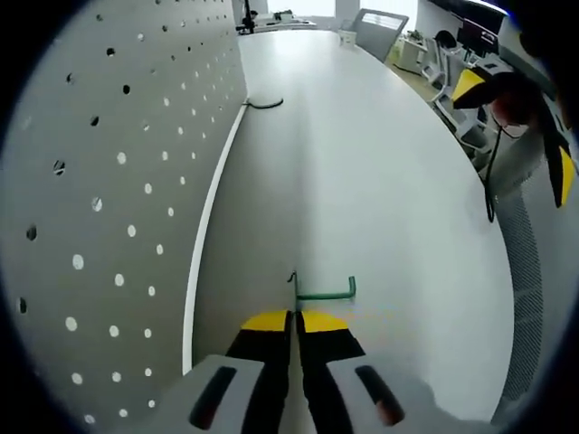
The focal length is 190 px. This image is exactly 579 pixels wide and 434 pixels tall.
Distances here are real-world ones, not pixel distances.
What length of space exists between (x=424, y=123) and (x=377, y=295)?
0.288m

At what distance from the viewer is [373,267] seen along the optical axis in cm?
13.5

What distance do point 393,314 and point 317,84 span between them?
1.193 ft

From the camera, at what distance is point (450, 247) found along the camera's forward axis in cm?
13.6

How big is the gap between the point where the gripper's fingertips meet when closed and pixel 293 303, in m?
0.009

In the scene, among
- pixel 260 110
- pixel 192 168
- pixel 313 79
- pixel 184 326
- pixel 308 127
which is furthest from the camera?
pixel 313 79

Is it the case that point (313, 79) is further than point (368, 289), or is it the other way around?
point (313, 79)

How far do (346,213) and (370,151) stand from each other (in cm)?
9.1

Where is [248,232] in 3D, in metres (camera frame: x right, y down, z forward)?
(-0.035, 0.009, 0.153)

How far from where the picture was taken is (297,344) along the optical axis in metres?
0.112

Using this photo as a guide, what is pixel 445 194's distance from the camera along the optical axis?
0.163 m

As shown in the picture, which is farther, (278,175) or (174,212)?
(278,175)

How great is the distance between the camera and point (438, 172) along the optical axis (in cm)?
17.9

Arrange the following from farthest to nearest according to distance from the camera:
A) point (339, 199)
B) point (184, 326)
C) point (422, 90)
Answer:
point (422, 90) → point (339, 199) → point (184, 326)

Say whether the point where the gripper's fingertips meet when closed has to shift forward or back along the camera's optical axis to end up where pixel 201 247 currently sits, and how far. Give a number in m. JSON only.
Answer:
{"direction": "forward", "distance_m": 0.022}

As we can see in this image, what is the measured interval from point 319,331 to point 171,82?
168 millimetres

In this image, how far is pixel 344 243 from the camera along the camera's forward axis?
0.145 meters

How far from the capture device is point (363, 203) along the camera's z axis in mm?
161

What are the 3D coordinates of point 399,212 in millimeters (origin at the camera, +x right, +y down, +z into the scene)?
(99, -8, 155)

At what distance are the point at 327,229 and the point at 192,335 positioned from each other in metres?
0.138

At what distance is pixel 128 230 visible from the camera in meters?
0.069

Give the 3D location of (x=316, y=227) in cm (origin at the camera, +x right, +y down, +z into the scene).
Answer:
(2.0, 0.5, 15.3)

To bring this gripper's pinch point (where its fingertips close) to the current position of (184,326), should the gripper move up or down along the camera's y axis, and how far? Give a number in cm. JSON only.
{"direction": "down", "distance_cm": 2.8}

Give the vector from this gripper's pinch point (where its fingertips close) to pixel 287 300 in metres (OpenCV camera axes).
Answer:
(0.000, 0.006, 0.003)

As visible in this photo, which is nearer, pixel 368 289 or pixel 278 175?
pixel 368 289

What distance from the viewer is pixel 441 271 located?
0.415ft

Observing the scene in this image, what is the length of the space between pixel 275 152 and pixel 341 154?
0.071 m
